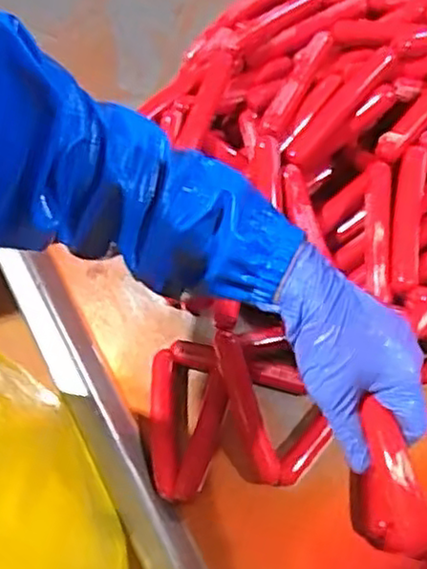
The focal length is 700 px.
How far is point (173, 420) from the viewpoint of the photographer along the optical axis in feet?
2.086

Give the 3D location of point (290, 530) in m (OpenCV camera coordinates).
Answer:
(0.070, 0.223, 0.615)

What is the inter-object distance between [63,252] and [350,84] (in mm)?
333

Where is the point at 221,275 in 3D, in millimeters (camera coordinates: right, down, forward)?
(5, -5, 455)

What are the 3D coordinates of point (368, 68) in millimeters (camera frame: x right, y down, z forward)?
(152, -209, 698)

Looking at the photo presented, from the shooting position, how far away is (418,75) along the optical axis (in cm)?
69.6

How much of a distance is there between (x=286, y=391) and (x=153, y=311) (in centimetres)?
15.6

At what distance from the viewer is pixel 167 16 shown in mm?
880

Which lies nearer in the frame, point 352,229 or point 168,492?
point 168,492

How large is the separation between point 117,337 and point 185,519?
7.49 inches

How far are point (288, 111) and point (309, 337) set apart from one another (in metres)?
0.357

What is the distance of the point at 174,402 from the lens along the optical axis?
0.649 meters

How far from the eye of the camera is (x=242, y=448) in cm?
63.2

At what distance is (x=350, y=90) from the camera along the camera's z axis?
27.74 inches

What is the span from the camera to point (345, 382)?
1.492ft

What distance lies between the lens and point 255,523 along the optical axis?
61.9 centimetres

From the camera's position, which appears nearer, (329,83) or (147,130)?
(147,130)

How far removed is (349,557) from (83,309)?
346 millimetres

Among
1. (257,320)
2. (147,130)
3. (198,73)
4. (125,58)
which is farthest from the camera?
(125,58)

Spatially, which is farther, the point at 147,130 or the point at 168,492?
the point at 168,492

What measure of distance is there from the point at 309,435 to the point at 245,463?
6.5 centimetres

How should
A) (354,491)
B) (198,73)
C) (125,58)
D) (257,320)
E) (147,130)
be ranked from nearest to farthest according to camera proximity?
(147,130) → (354,491) → (257,320) → (198,73) → (125,58)

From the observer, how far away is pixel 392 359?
1.478 feet
